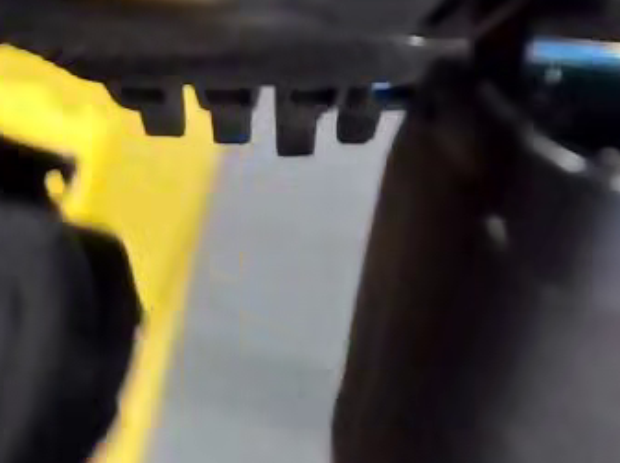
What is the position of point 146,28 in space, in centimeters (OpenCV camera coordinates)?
(-1.7, -2.1, 5.5)

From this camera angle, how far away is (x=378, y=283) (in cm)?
6.8

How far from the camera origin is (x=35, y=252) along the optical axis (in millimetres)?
138

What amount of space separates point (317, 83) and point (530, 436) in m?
0.05

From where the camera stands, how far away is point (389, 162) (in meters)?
0.07

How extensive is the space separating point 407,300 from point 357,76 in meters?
0.03

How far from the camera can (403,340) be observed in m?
0.06

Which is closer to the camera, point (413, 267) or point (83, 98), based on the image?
point (413, 267)

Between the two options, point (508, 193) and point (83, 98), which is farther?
point (83, 98)

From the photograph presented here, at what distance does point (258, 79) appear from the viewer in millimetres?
72

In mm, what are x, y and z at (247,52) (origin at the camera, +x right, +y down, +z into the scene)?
(-7, -21, 62)

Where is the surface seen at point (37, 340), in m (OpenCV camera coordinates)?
(-0.072, 0.029, 0.142)

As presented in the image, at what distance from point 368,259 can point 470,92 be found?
2.6 centimetres

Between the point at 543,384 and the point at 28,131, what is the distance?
196 mm

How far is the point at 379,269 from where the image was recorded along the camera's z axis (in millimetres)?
68

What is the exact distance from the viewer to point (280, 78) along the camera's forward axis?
71 mm

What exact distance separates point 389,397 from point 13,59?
177 mm

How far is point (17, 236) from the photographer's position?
0.13 meters

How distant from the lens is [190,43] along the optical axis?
59 mm

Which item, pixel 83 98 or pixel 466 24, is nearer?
pixel 466 24

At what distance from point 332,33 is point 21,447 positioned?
0.14 m
